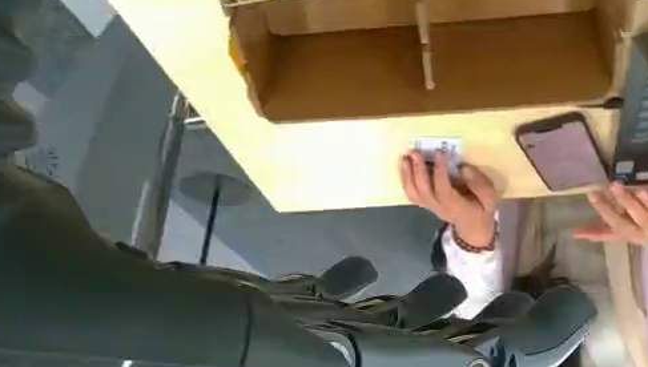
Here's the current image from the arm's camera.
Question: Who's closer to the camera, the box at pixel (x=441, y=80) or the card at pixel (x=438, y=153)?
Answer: the box

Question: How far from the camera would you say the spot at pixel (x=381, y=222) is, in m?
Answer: 2.71 m

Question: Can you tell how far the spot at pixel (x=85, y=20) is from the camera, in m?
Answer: 1.58 m

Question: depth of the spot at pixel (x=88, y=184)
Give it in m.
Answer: 1.27 m

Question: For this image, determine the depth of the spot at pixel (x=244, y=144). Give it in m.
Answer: 0.63 m

